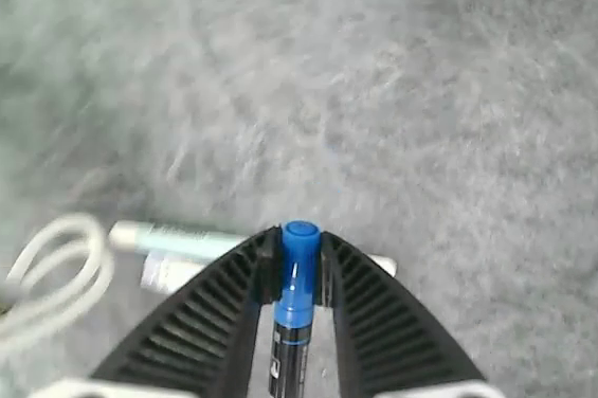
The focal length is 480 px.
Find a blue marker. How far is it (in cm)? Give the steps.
Pixel: (293, 312)
Edge pixels: (274, 319), (312, 323)
Span in pixels = √((312 − 274)² + (323 − 319)²) = 38 px
Physical span ≈ 1.0 cm
Distance from the camera = focal length × physical span / span in pixels = 480 × 1.0 / 38 = 12.6 cm
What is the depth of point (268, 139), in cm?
22.1
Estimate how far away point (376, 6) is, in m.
0.201
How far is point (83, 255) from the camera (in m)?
0.247
